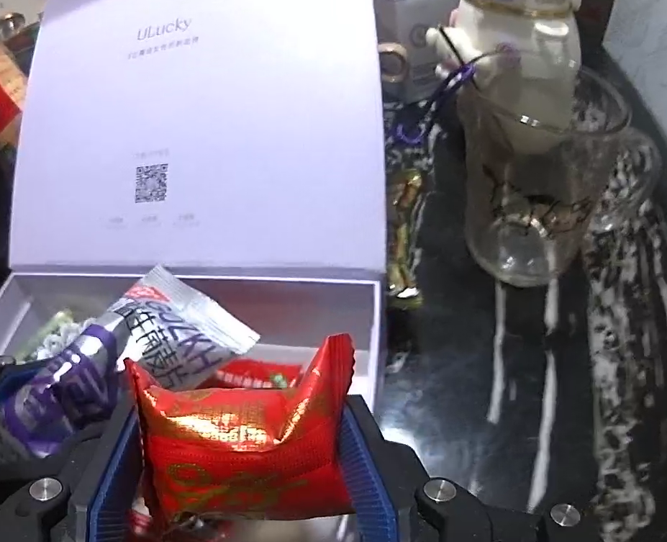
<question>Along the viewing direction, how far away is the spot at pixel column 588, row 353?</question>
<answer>It's 21.1 centimeters away.</answer>
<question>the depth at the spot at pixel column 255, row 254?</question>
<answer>About 19.1 centimeters.</answer>
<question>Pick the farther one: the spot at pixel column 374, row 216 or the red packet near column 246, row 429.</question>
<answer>The spot at pixel column 374, row 216 is farther.</answer>
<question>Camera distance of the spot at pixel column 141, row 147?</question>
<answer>Roughly 20.2 centimeters.</answer>
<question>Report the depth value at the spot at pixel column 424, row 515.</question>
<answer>Close to 7.3 centimeters.</answer>
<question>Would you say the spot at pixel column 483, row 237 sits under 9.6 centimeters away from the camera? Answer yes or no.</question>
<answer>No</answer>
